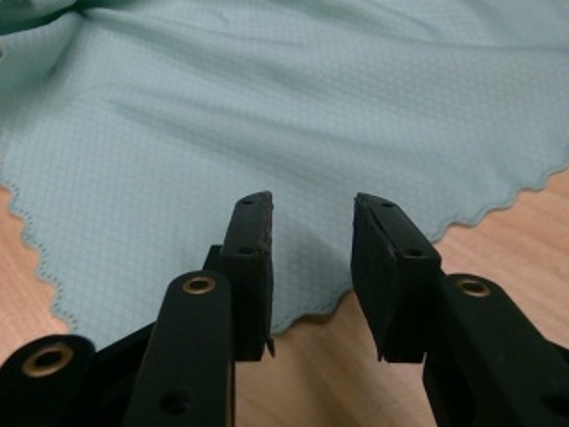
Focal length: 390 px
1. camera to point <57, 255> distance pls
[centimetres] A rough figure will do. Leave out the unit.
12
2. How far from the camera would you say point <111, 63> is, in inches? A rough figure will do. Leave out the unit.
6
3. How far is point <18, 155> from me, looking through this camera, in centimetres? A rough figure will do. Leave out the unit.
14
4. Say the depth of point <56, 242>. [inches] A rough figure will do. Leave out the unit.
5
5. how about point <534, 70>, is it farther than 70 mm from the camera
Yep.
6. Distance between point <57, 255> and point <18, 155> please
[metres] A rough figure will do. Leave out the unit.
0.05
